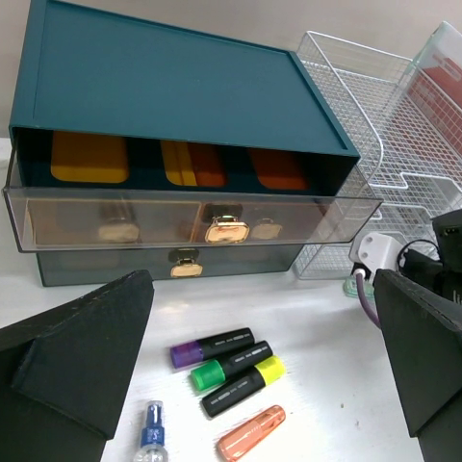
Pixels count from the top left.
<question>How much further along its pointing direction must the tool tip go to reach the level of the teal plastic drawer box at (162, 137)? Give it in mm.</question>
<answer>190 mm</answer>
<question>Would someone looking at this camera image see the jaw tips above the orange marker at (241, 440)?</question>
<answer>yes</answer>
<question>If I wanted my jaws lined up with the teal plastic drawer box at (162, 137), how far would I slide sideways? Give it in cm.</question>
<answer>9.1 cm to the left</answer>
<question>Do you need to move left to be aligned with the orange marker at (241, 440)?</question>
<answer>yes</answer>
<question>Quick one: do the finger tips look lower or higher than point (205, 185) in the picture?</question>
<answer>lower</answer>
